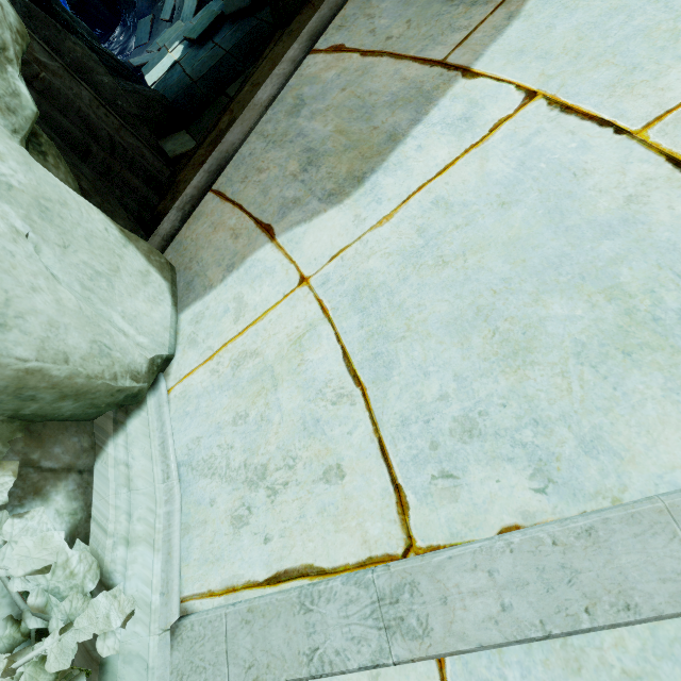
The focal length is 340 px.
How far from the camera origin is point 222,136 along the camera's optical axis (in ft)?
10.2

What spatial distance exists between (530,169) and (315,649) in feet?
6.56

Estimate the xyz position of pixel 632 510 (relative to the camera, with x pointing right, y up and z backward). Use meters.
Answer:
(0.78, -0.45, -0.91)

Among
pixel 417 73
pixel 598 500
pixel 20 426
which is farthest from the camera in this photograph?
pixel 417 73

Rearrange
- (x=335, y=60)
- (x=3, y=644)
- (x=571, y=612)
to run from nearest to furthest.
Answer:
(x=571, y=612) < (x=3, y=644) < (x=335, y=60)

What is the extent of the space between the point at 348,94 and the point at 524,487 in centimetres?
252

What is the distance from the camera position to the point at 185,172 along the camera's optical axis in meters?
3.12

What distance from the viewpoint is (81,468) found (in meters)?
1.59

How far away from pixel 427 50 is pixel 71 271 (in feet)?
7.86

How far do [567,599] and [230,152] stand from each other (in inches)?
122

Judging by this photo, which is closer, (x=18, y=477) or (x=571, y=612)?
(x=571, y=612)

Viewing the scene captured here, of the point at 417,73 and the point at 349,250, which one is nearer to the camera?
the point at 349,250

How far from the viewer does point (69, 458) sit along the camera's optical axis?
1558 mm

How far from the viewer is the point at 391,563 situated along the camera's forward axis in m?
1.12

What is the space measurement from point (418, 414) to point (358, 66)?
2479 millimetres

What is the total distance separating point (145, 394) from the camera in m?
1.86

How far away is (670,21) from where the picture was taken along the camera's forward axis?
1.48 meters

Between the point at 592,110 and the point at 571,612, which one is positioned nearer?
the point at 571,612

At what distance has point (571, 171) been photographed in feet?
4.60

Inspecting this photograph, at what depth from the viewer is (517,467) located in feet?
3.56

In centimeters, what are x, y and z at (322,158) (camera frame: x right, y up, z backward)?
(-11, 115, -215)

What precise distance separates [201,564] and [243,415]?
24.4 inches

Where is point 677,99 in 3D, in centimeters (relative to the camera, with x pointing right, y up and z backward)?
(132, 94, -133)
